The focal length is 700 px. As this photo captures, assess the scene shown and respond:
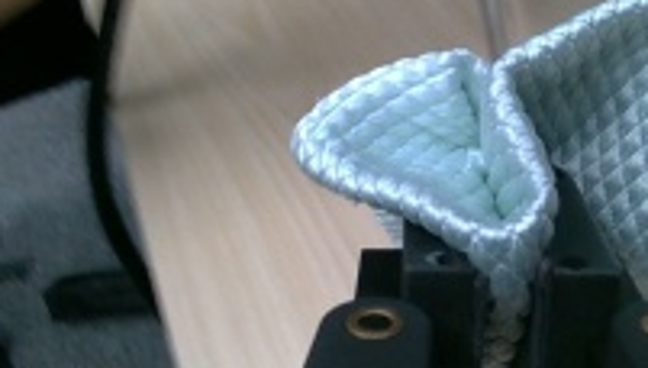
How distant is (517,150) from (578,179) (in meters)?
0.028

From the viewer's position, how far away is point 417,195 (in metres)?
0.089

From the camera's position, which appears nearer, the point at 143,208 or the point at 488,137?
the point at 488,137

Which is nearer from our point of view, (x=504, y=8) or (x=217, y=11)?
(x=504, y=8)

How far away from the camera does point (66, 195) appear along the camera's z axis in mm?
1318

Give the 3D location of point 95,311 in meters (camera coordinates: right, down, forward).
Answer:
(-0.332, 0.187, 1.089)

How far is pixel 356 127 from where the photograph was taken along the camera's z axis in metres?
0.102

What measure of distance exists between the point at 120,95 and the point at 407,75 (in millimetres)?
224

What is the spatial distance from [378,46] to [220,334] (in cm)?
12.3

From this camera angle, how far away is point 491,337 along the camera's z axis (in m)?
0.087

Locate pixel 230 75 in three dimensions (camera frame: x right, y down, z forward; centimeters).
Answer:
(-3.7, -4.4, 29.1)

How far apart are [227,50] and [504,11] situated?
0.118m

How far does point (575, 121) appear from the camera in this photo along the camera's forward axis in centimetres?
11.1

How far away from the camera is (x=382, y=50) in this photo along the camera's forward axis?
0.268 metres

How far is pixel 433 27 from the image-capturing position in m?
0.266

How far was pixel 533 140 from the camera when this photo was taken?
9.2 cm

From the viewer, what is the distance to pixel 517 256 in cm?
8.2

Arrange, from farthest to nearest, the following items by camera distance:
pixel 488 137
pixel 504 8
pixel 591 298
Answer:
pixel 504 8, pixel 488 137, pixel 591 298

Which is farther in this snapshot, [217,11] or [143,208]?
[217,11]

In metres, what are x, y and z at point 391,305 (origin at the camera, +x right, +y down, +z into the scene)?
(0.007, 0.013, 0.074)

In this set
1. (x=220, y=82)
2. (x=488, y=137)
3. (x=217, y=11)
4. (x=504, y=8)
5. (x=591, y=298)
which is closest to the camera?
(x=591, y=298)

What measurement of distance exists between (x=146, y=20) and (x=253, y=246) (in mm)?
156

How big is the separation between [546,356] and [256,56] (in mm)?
236
